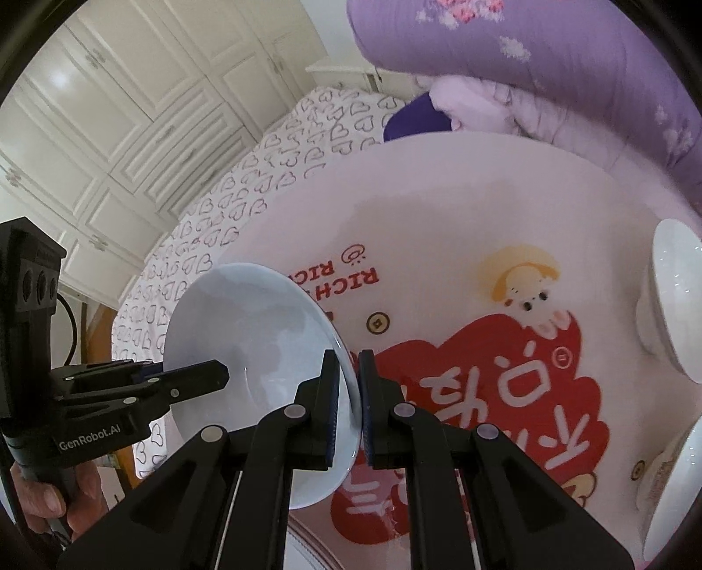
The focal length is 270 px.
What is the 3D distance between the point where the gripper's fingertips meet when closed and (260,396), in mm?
67

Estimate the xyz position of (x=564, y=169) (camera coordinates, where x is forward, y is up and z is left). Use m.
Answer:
(0.179, 0.117, -0.213)

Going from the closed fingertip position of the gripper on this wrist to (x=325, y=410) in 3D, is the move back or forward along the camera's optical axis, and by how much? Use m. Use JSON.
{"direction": "back", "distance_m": 0.050}

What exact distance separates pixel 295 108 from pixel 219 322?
1412 mm

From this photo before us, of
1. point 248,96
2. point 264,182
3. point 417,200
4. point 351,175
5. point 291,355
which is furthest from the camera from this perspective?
point 248,96

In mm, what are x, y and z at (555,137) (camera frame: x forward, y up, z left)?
(330, 287, -392)

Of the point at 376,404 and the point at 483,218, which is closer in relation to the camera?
the point at 376,404

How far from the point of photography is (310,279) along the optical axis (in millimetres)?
224

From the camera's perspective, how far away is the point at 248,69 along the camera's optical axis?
1.109 meters

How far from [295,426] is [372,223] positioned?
18.6 centimetres

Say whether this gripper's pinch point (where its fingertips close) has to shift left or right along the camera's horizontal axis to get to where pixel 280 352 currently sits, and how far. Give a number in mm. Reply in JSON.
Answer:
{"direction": "left", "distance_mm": 39}

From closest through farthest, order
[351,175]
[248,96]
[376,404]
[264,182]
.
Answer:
[376,404]
[351,175]
[264,182]
[248,96]

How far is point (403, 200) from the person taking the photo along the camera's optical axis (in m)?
0.224

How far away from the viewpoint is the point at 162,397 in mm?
116

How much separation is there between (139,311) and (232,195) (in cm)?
72.2

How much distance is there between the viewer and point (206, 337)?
0.146m

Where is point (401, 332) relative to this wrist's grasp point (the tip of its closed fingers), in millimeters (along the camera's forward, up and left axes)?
(52, 7, -37)

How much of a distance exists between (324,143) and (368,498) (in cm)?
112.2

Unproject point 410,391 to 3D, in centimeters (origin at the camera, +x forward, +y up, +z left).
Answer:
(16.4, -6.6, -4.1)

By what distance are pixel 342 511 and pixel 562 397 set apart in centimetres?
16.7

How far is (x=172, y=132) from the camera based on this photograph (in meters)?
1.091

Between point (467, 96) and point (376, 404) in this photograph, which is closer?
point (376, 404)

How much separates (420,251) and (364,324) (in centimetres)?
7.0

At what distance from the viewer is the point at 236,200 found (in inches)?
40.85

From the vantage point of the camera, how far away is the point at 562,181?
0.577ft

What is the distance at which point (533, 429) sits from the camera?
12.4 centimetres

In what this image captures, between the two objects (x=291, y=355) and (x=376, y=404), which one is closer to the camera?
(x=376, y=404)
